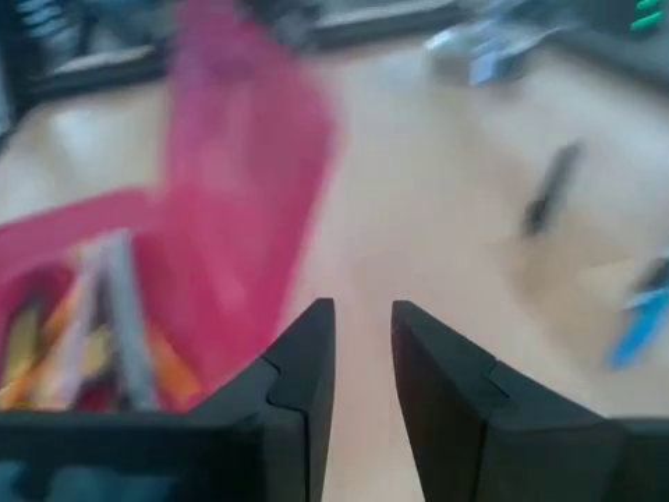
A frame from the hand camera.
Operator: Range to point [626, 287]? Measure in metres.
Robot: Somewhere near 0.284 m.
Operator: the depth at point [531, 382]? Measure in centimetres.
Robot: Roughly 6.9 cm from the viewpoint.
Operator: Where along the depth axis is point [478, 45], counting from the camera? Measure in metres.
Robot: 0.543 m.
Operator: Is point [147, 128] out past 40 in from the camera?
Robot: no
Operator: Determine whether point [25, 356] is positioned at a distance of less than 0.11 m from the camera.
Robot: no
